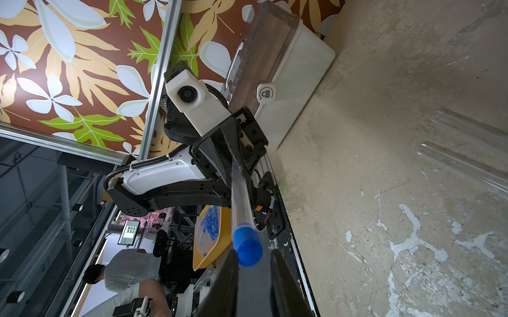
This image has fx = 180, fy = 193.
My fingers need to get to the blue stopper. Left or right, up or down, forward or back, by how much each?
0.3cm to the left / 0.5cm up / 0.3cm forward
